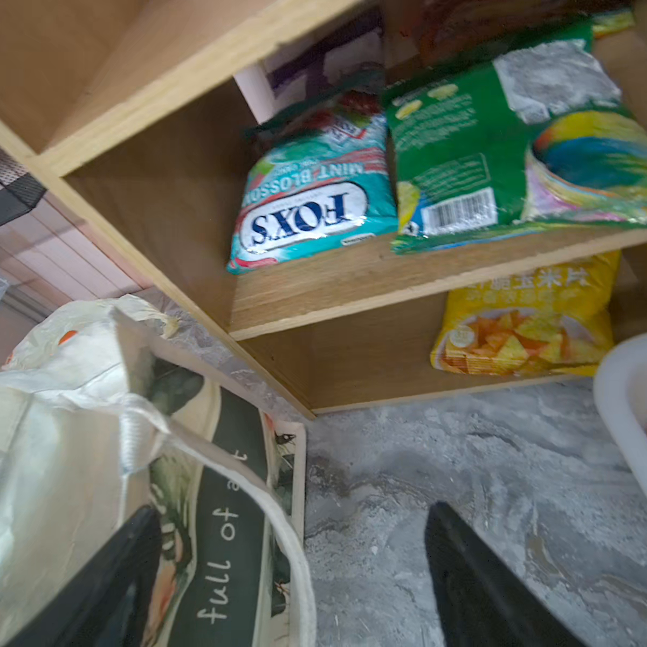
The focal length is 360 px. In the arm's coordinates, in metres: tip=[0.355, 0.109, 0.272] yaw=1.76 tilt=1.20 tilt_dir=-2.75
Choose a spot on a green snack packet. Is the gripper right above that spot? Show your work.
Green snack packet: pixel (500, 145)
Where the gripper would land: (446, 589)
Gap right in the picture ≈ 0.109 m
Gap up in the picture ≈ 0.175 m
Picture right, in the arm's axes = (cos(yaw), sin(yaw)) = (cos(1.76), sin(1.76)) = (-0.188, 0.982)
Picture up, in the arm's axes = (-sin(yaw), cos(yaw)) = (-0.982, -0.188)
Move = gap right * picture right + gap up * picture up = 0.109 * (-0.188, 0.982) + 0.175 * (-0.982, -0.188) = (-0.192, 0.074) m
New position = tip + move = (0.355, 0.109) + (-0.192, 0.074) = (0.163, 0.183) m
Distance to move = sqrt((-0.192)^2 + 0.074^2) = 0.206 m
Lined up (within 0.02 m)? 0.206 >= 0.02, so no
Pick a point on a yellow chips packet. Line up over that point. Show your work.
Yellow chips packet: pixel (528, 324)
Where the gripper would land: (446, 589)
Gap right in the picture ≈ 0.117 m
Gap up in the picture ≈ 0.163 m
Picture right, in the arm's axes = (cos(yaw), sin(yaw)) = (cos(1.76), sin(1.76)) = (-0.188, 0.982)
Picture up, in the arm's axes = (-sin(yaw), cos(yaw)) = (-0.982, -0.188)
Move = gap right * picture right + gap up * picture up = 0.117 * (-0.188, 0.982) + 0.163 * (-0.982, -0.188) = (-0.182, 0.084) m
New position = tip + move = (0.355, 0.109) + (-0.182, 0.084) = (0.173, 0.193) m
Distance to move = sqrt((-0.182)^2 + 0.084^2) = 0.200 m
Lined up before moving (within 0.02 m)? 0.200 >= 0.02, so no
